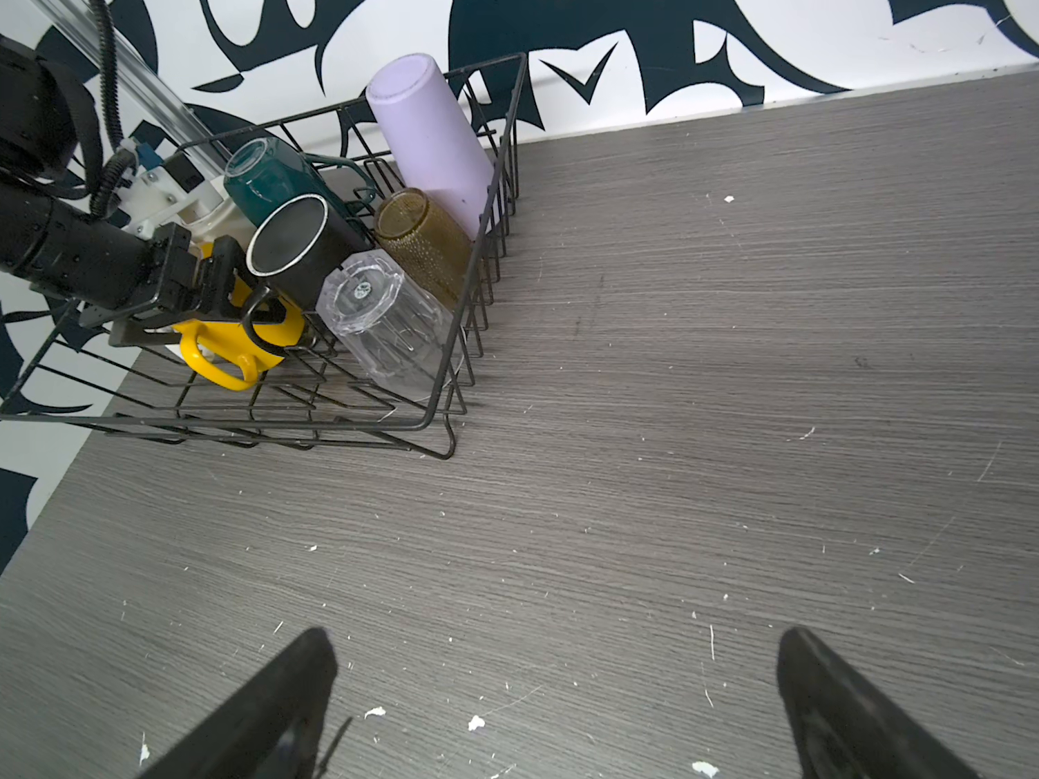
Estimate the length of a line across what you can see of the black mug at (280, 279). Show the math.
Real size ≈ 12.5 cm
Edges: (243, 329), (334, 210)
Size in pixels = √((334 - 243)² + (329 - 210)²) = 150 px
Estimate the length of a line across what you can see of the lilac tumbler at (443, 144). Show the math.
Real size ≈ 6.8 cm
Edges: (399, 169), (472, 129)
Size in pixels = √((472 - 399)² + (169 - 129)²) = 83 px
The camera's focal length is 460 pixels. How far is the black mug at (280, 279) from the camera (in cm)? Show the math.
Depth = focal length × real size / size in pixels = 460 × 12.5 / 150 = 38.3 cm
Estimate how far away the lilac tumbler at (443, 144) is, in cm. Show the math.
Depth = focal length × real size / size in pixels = 460 × 6.8 / 83 = 37.7 cm
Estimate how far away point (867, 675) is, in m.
0.239
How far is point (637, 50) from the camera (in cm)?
46.6
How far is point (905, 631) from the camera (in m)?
0.242
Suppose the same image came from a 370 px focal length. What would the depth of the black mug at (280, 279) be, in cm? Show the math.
Depth = focal length × real size / size in pixels = 370 × 12.5 / 150 = 30.8 cm
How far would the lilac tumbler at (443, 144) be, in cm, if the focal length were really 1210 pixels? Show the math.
Depth = focal length × real size / size in pixels = 1210 × 6.8 / 83 = 99.1 cm
